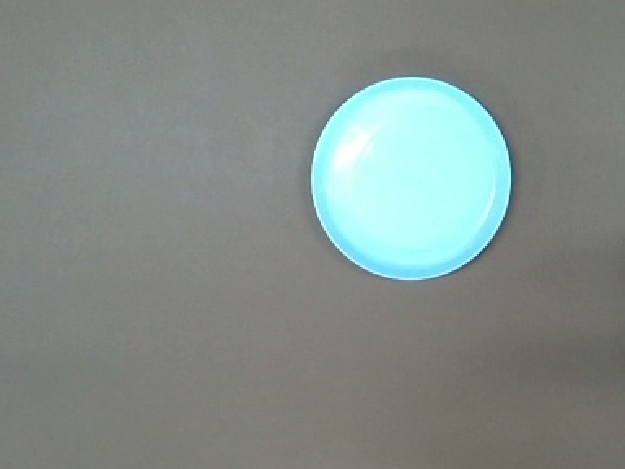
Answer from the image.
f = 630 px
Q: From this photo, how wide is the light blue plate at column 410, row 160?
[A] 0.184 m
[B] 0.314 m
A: A
